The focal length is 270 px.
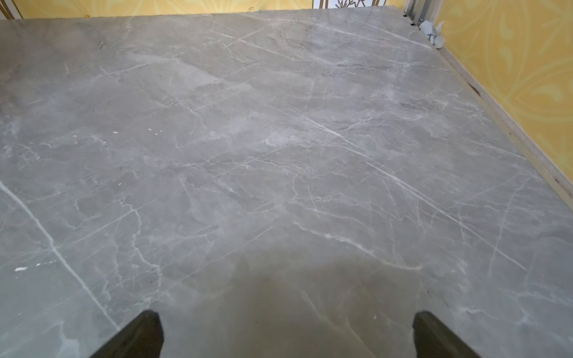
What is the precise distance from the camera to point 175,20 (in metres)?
0.362

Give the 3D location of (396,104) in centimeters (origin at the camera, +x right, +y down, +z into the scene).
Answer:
(11.1, -7.1, 27.0)

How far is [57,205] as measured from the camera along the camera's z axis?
0.187 meters

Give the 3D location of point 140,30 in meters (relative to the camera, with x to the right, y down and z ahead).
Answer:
(-0.191, -0.181, 0.341)

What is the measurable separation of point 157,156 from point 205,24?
227 mm

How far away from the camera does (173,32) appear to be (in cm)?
34.2

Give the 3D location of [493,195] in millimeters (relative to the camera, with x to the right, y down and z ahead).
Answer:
(158, 11, 208)

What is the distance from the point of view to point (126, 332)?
80 mm

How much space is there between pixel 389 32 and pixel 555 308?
327mm

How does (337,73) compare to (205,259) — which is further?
(337,73)

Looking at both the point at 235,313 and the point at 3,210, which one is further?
the point at 3,210

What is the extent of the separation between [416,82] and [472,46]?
14.7 cm

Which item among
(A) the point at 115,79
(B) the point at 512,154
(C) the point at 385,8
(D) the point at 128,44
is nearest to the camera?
(B) the point at 512,154

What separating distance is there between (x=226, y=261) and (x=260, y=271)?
2.2 cm

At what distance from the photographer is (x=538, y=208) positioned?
202mm

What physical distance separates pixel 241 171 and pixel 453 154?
0.180 metres

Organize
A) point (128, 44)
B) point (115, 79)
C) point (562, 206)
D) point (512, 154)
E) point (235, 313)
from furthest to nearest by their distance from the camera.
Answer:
point (128, 44), point (115, 79), point (512, 154), point (562, 206), point (235, 313)

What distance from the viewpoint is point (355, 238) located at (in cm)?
18.2

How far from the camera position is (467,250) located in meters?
0.180

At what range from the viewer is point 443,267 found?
0.567ft

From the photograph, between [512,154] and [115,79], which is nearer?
[512,154]

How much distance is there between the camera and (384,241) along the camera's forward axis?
0.595ft

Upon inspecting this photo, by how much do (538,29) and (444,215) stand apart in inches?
9.66
